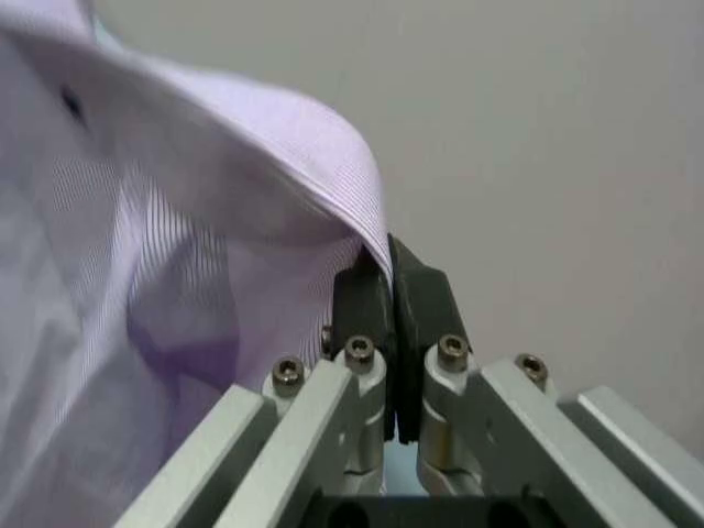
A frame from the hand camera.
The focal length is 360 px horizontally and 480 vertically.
Work out how far the spot at (x=514, y=194) is from the camera's viewpoint. Use centimetres. Round it. Don't use digits.
Sixty centimetres
Report the depth value at the spot at (x=424, y=94). Use centimetres. Round it. Don't use digits.
Sixty-five centimetres
How much farther away does the spot at (x=458, y=72) sit than the spot at (x=636, y=54)? Use centimetres. Round it. Don't use digits.
Twelve centimetres
The spot at (x=471, y=116) — depth? Use centimetres. Round it. Don't use digits.
Sixty-one centimetres
